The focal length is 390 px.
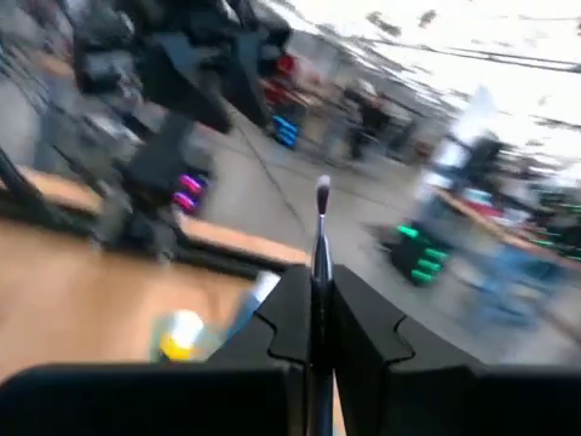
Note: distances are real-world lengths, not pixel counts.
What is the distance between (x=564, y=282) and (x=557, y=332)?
1.111 metres

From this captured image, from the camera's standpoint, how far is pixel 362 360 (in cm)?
7.2

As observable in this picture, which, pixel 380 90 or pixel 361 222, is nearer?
pixel 361 222

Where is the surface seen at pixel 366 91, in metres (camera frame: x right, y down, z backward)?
(1.006, -1.687, -5.238)

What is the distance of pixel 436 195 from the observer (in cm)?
385.3

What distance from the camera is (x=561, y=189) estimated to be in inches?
139.09

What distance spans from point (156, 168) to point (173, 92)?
0.987 ft

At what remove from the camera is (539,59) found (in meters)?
3.886

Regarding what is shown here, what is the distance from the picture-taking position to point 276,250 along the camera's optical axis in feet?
2.836

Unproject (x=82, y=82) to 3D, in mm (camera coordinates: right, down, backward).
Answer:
(-147, -95, -273)

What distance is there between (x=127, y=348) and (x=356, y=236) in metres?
3.645

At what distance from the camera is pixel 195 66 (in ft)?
0.953

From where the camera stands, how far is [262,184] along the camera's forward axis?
13.867ft

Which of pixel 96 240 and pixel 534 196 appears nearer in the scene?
pixel 96 240

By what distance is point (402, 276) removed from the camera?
11.586ft

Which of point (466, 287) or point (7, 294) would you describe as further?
point (466, 287)

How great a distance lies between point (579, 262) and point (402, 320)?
3.888 meters

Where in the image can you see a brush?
(321, 230)
